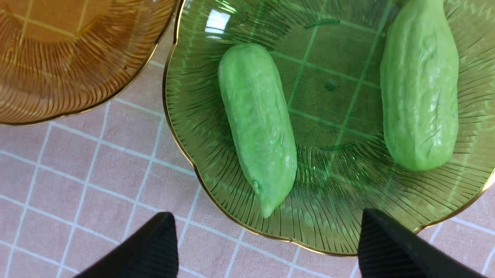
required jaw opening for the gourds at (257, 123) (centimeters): 4.4
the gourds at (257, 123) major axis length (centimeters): 11.9
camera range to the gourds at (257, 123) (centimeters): 24.8
